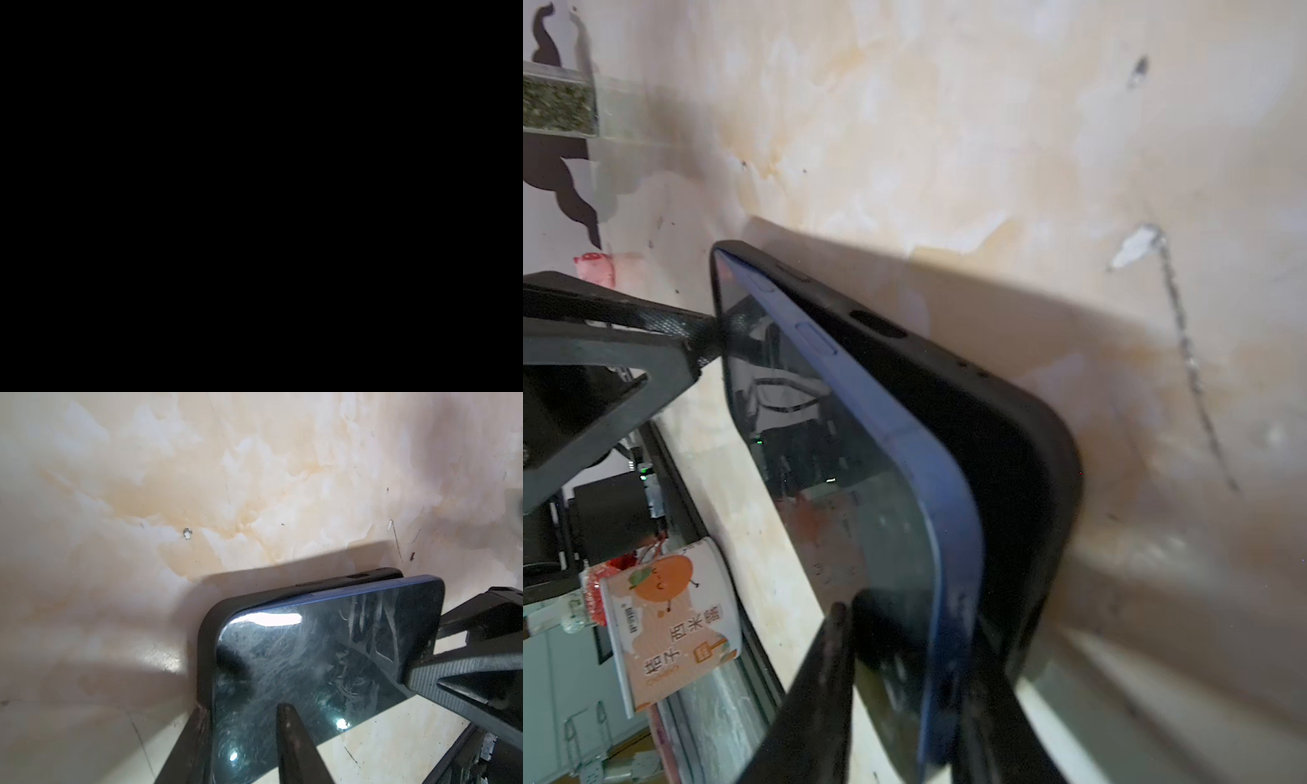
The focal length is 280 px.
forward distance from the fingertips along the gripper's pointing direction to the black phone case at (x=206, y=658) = 0.5 inches
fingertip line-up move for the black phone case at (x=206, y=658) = 0.5 inches left / 0.7 inches up
